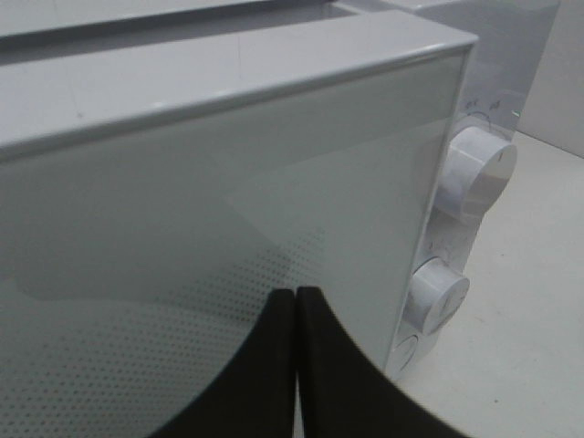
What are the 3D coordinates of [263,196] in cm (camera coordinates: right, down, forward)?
(-0.6, -0.1, 10.6)

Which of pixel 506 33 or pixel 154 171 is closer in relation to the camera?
pixel 154 171

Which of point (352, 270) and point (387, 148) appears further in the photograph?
point (352, 270)

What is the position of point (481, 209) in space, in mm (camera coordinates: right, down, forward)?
(84, 5, 198)

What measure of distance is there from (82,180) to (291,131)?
4.5 cm

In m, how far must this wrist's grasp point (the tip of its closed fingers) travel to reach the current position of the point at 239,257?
0.023

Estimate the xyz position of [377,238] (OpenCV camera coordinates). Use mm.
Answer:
(29, 13, 152)

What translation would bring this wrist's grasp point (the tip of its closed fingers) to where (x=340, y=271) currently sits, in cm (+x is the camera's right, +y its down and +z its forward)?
(1.6, -0.8, 2.6)

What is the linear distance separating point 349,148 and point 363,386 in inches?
2.45

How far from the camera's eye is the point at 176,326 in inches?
4.28

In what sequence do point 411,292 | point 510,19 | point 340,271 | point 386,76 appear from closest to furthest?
point 386,76
point 340,271
point 510,19
point 411,292

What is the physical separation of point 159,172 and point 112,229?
1.4 cm

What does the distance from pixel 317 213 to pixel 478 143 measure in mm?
99

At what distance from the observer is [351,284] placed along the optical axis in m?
0.156

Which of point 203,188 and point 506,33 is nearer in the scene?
point 203,188

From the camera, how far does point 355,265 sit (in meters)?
0.151

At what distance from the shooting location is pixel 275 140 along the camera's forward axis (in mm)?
100

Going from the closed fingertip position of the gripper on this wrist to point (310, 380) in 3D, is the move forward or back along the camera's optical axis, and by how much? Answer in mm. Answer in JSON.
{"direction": "back", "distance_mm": 41}

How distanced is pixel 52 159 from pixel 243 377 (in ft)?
0.159

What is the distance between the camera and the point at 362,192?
13.2cm

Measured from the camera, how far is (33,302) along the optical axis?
8.3 cm

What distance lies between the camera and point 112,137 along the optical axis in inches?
3.08

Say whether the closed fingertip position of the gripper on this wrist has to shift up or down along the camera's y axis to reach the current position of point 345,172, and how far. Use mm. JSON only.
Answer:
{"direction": "up", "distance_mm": 39}

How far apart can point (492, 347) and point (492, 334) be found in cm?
1.2

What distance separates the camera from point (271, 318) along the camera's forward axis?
0.099 m

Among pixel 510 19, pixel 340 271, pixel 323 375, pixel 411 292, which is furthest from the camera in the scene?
pixel 411 292

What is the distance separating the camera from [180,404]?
123 mm
